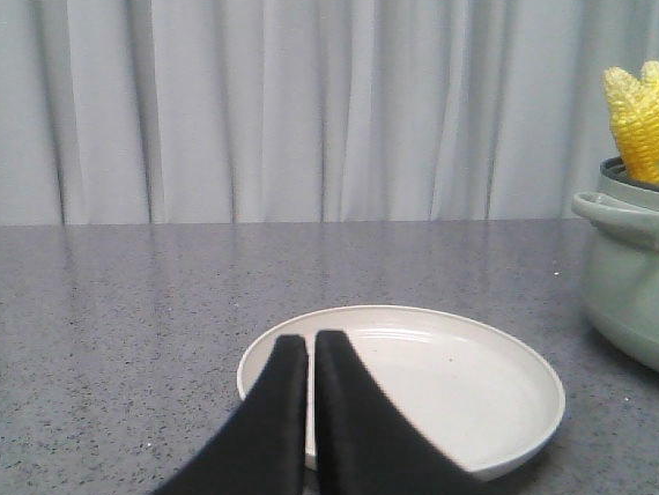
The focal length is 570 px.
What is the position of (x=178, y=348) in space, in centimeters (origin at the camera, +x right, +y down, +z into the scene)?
(-11.9, 8.0, 45.2)

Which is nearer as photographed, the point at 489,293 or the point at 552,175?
the point at 489,293

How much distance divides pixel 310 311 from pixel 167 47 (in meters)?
0.432

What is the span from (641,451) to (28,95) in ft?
2.566

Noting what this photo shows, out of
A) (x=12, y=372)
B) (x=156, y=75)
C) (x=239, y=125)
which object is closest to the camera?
(x=12, y=372)

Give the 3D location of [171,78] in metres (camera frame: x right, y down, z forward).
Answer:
(-0.210, -0.226, 0.749)

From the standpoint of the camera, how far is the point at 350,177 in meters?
0.811

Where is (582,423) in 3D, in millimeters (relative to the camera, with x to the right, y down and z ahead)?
(153, 107, 362)

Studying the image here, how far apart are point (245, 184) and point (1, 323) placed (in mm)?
395

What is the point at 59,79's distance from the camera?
0.765 metres

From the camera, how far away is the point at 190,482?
0.220ft

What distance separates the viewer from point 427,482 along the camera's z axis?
0.068 meters

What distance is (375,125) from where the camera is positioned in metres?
0.786

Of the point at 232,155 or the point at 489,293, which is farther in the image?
the point at 232,155

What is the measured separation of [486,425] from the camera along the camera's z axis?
34.6 cm

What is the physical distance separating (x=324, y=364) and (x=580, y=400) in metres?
0.339

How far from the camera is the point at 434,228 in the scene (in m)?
0.794

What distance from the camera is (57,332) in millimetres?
479

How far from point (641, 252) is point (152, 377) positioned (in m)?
0.342

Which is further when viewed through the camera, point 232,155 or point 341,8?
point 232,155

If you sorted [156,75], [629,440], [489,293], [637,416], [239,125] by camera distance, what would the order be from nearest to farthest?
[629,440] → [637,416] → [489,293] → [156,75] → [239,125]

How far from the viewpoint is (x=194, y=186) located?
80.2 centimetres

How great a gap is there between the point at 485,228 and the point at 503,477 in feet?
1.701
